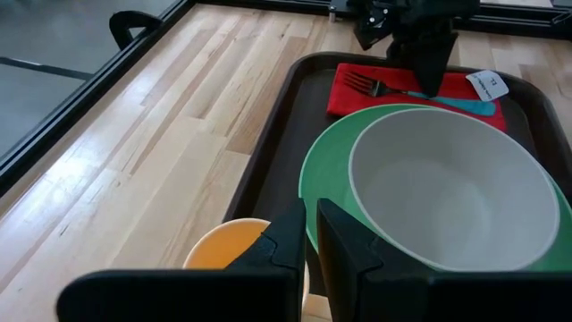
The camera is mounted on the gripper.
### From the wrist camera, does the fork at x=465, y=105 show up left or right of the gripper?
right

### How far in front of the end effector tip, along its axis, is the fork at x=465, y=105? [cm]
30.2 centimeters

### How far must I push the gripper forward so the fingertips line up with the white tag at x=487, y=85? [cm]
31.5 centimeters

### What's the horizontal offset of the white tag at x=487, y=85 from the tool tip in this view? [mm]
265 millimeters to the right

